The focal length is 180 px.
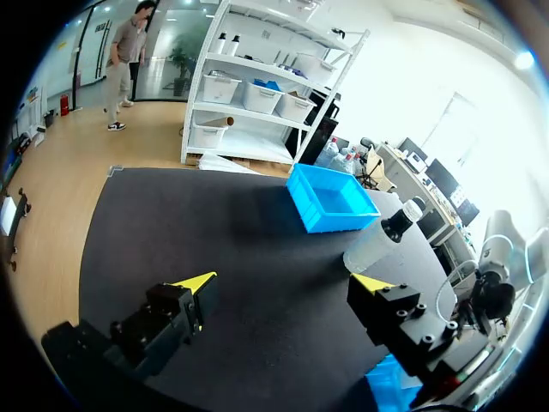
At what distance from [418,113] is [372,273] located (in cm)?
302.4

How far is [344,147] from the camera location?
224.7cm

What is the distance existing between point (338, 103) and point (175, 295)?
2.18 m

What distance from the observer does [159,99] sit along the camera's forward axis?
1.79 m

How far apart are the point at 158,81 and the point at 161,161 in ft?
5.08

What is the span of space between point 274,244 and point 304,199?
0.12 metres

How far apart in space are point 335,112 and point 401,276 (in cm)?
174.8

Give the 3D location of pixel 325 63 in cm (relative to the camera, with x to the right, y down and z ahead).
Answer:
(35.3, -119.1, 109.3)

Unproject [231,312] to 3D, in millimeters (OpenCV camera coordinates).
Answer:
(-76, 152, 229)

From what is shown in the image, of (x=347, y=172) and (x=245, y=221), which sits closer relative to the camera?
(x=245, y=221)

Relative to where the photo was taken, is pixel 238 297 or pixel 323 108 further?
pixel 323 108

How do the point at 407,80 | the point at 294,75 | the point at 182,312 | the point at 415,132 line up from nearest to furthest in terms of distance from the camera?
the point at 182,312 → the point at 294,75 → the point at 407,80 → the point at 415,132

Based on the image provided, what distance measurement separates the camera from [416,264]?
51.3 cm

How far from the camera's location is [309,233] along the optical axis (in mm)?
404

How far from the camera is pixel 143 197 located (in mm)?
282

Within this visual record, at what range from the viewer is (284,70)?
1052mm

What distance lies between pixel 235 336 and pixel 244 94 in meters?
1.52

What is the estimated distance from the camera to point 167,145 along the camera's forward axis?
1440 mm

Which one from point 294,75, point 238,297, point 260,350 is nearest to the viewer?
point 260,350

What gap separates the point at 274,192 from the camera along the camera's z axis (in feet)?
1.48

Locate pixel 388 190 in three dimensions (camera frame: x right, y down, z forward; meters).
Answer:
(1.137, -0.208, 1.701)

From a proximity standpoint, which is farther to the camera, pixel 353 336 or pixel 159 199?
pixel 159 199

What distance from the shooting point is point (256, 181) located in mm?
452
